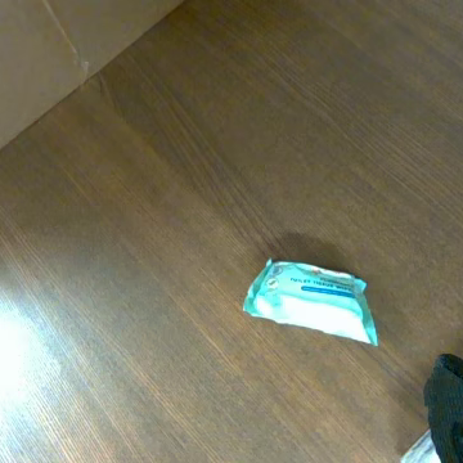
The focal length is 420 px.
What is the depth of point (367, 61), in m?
0.51
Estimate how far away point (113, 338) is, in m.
0.44
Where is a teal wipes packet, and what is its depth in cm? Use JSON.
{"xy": [308, 296], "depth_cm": 38.8}
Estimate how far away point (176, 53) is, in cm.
54.3
